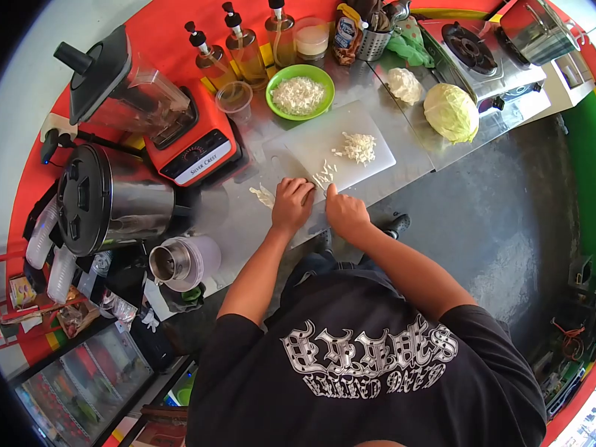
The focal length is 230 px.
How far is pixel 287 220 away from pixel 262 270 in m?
0.129

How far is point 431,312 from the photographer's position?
1.024 feet

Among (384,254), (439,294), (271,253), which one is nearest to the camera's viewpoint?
(439,294)

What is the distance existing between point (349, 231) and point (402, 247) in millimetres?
118

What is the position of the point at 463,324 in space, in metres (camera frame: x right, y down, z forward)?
(0.225, 0.141, 0.230)

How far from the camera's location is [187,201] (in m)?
0.608

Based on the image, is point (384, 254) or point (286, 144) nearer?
point (384, 254)

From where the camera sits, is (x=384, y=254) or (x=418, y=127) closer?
(x=384, y=254)

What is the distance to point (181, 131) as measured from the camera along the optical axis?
0.420 meters

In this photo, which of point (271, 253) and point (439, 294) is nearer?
point (439, 294)

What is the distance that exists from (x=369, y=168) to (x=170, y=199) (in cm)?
52.2

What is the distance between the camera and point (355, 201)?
0.494m

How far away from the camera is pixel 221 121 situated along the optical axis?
0.475 metres

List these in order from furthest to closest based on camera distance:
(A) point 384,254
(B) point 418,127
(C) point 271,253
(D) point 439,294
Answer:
(B) point 418,127
(C) point 271,253
(A) point 384,254
(D) point 439,294

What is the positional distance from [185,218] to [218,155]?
219 millimetres

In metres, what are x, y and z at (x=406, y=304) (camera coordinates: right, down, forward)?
(0.189, 0.144, 0.355)

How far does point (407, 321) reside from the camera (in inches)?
11.53

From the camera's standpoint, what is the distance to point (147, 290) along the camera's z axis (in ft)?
2.132

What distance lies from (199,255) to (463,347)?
50.6 centimetres

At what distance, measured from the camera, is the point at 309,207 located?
0.550 meters

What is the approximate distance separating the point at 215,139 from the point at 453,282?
54.9 cm

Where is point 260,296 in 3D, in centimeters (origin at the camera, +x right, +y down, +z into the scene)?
(-7.5, 14.3, 42.9)

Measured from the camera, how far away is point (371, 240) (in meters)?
0.422
